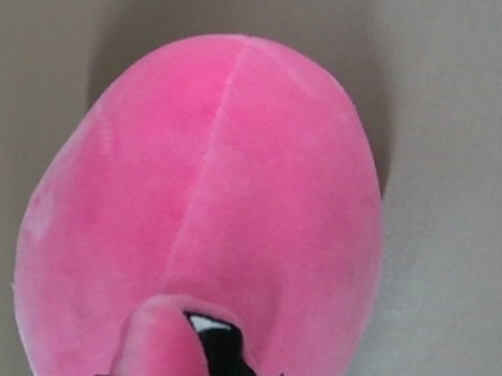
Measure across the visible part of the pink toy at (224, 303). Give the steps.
Real size ≈ 12.8 cm
Opposite edges: (16, 303), (372, 303)
Size in pixels = 372 − 16 = 356 px
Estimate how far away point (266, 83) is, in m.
0.187
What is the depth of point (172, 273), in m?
0.160
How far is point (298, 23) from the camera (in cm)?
25.3
